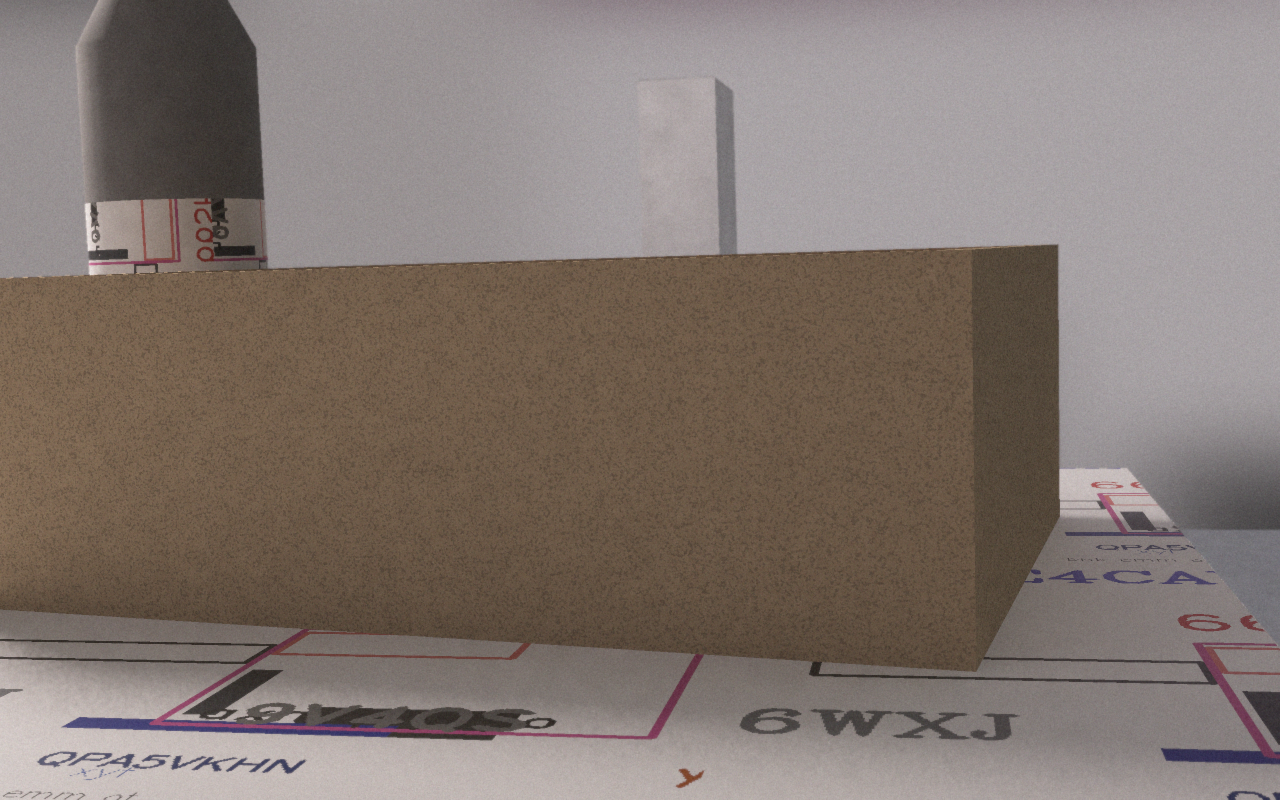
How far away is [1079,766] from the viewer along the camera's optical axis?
35.8cm

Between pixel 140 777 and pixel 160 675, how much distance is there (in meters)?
0.10

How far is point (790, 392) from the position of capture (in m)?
0.45

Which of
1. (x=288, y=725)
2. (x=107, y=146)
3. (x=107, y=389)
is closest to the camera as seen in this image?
(x=288, y=725)

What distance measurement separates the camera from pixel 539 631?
1.597ft

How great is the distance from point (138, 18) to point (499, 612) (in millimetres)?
407

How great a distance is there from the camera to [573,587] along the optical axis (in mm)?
481

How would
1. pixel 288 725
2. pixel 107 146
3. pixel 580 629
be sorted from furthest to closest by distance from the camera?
pixel 107 146
pixel 580 629
pixel 288 725

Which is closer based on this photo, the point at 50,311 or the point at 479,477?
the point at 479,477

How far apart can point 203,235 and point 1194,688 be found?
52.1cm

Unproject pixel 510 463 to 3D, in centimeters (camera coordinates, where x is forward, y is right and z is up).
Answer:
(48.4, -4.1, -2.0)

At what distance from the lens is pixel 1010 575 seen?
515 millimetres

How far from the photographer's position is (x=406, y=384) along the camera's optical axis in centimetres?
49.4

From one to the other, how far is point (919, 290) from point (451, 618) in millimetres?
183

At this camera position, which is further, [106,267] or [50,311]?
[106,267]

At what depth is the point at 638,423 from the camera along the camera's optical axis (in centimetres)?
46.8

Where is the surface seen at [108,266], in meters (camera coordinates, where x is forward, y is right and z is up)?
(0.756, -0.261, 0.065)

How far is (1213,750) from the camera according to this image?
0.37m

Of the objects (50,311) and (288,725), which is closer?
(288,725)

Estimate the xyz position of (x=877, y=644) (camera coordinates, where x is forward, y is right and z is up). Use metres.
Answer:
(0.449, 0.069, -0.071)

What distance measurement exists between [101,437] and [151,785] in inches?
7.99

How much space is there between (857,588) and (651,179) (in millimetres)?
2068

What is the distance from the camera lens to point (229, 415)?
0.52m
